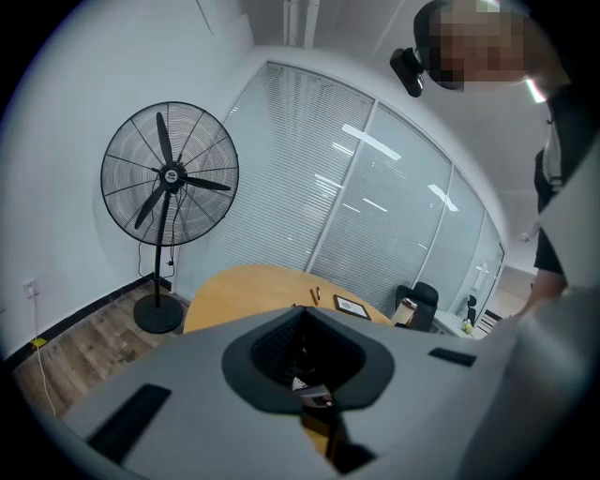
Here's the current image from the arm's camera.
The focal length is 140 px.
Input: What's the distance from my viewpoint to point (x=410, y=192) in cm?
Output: It's roughly 101.6cm from the lens.
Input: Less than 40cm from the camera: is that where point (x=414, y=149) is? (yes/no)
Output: no
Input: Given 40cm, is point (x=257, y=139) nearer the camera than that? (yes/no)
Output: no
